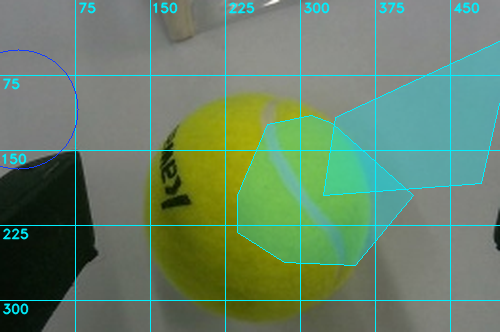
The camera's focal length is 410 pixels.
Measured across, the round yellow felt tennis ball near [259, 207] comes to 60 millimeters.
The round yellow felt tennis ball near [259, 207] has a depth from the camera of 95 millimeters.
